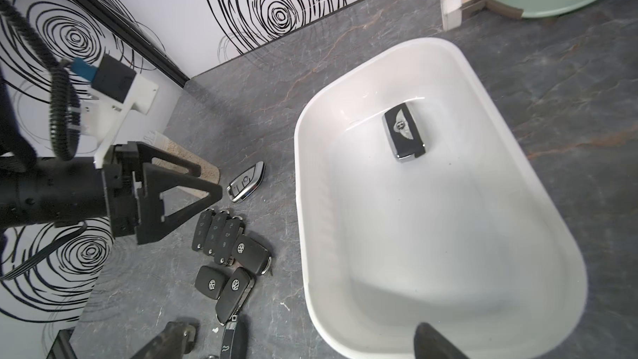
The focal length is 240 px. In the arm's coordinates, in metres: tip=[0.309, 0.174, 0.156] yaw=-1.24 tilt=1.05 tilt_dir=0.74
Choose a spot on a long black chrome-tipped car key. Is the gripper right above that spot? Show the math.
Long black chrome-tipped car key: pixel (221, 217)
Going straight down, the gripper lands at: (397, 324)
Gap right in the image ≈ -0.240 m
Gap up in the image ≈ 0.136 m
Image right, in the arm's axes = (cos(yaw), sin(yaw)) = (cos(-1.24), sin(-1.24)) = (0.325, -0.946)
Image up, in the arm's axes = (-sin(yaw), cos(yaw)) = (0.946, 0.325)
Move = gap right · image right + gap up · image up = -0.240 · (0.325, -0.946) + 0.136 · (0.946, 0.325) = (0.051, 0.271) m
Goal = tip + move = (0.309, 0.174) + (0.051, 0.271) = (0.360, 0.445) m
Distance to move = √(0.051² + 0.271²) = 0.276 m
Lined up (within 0.02 m)? 0.276 ≥ 0.02, so no
